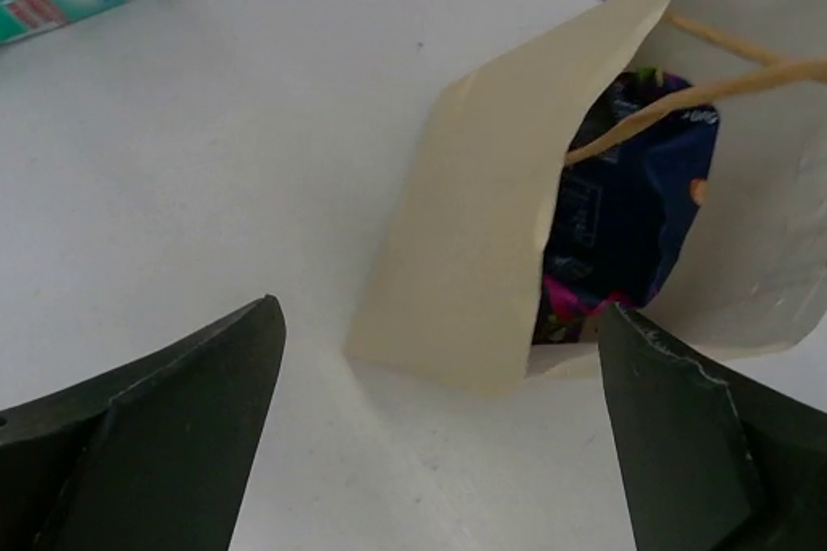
the dark blue chip bag at (x=647, y=189) left-right offset relative to the gripper	Right 9.0 cm.
forward fingertip travel left to the dark blue chip bag at (x=647, y=189)	12.5 cm.
